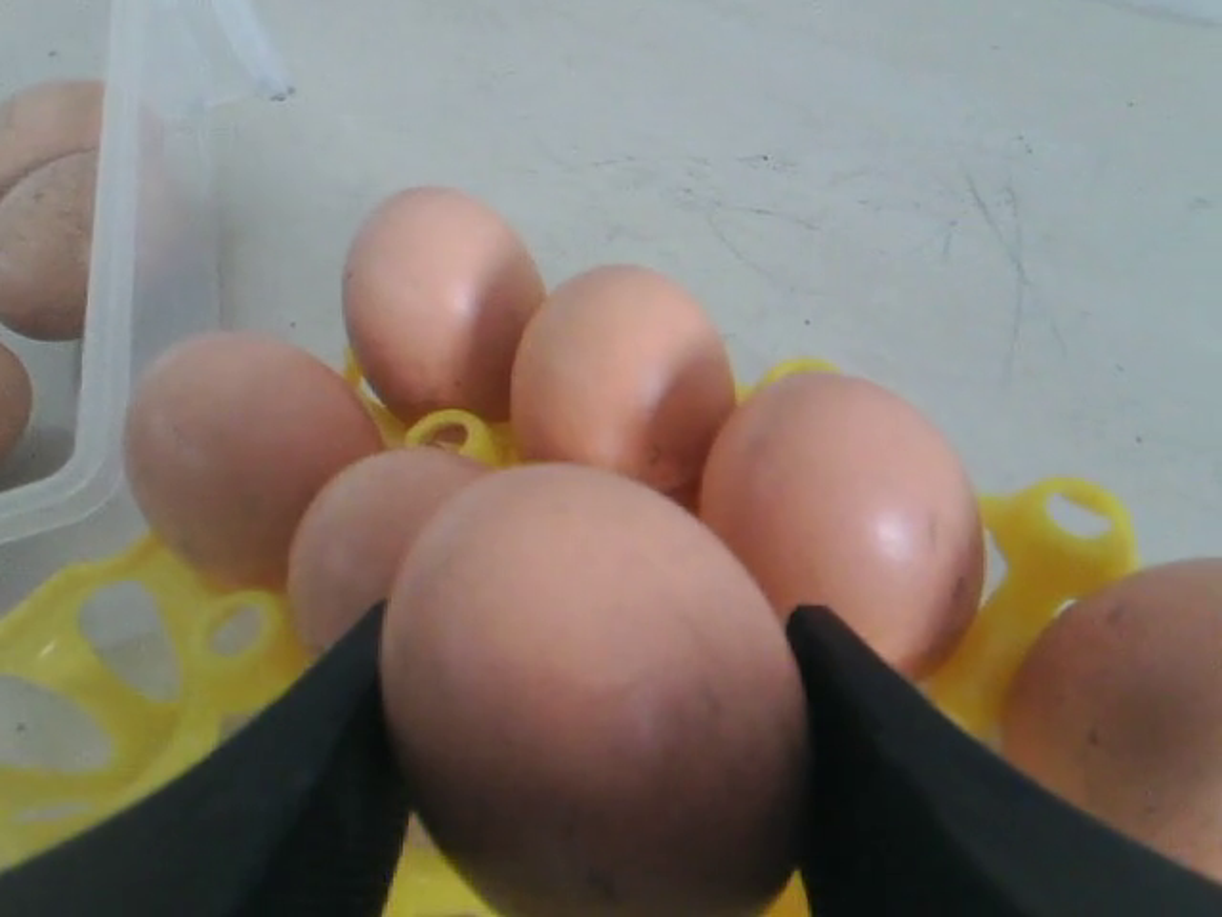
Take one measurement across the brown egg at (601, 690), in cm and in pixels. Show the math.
Real size ≈ 4.0 cm
Edges: (384, 690), (800, 690)
Size in the image = 800 - 384 = 416 px
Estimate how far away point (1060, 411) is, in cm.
21.5
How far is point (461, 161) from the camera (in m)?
0.32
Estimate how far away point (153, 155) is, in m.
0.25
